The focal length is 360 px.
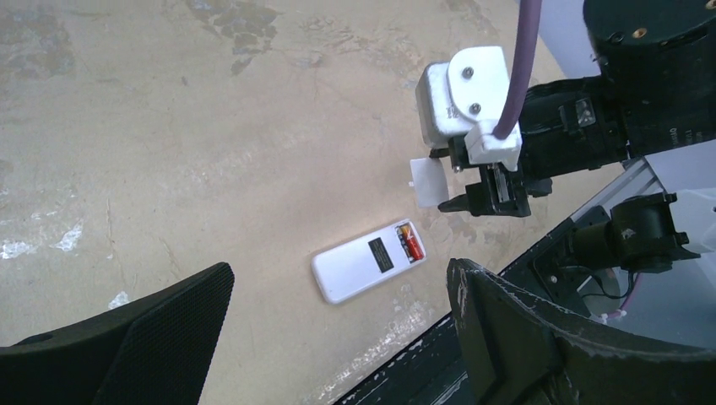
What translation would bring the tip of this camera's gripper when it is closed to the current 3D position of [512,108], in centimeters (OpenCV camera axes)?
(7.0, -6.5, 0.2)

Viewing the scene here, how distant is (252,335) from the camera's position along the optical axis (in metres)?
0.342

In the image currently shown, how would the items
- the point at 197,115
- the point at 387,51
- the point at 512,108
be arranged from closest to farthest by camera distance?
the point at 512,108 < the point at 197,115 < the point at 387,51

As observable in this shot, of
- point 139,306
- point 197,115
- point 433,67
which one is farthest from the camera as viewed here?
point 197,115

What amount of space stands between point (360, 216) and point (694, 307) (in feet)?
1.995

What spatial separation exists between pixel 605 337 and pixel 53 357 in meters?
0.102

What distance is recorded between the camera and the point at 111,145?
0.344 meters

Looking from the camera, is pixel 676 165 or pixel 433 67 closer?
pixel 433 67

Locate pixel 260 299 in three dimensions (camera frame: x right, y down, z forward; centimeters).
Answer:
(-10.1, 9.2, 35.4)

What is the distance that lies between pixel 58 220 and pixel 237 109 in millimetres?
196

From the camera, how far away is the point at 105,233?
1.051 feet

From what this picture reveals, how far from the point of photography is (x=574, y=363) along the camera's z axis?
68 mm

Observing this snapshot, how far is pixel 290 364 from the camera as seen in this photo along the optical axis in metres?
0.347

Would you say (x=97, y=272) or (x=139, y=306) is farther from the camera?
(x=97, y=272)

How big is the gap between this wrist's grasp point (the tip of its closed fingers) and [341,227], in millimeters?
262

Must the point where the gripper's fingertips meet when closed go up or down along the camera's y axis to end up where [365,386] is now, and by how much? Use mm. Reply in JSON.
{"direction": "down", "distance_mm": 159}

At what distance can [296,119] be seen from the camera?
0.429 m

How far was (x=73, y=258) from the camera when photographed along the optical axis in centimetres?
30.6

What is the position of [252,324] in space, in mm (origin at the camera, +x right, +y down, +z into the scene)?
(-106, 113, 345)

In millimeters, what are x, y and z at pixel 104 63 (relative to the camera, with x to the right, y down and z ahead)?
(-263, -144, 363)

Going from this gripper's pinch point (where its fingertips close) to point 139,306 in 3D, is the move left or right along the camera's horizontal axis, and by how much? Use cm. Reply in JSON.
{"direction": "left", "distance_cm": 5.1}

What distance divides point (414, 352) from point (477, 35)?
0.513 m

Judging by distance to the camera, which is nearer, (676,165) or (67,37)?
(67,37)

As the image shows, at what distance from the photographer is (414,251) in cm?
42.3

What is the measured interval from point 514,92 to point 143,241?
1.084 feet

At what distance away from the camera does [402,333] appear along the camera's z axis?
40.0 cm

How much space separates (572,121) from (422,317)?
0.903ft
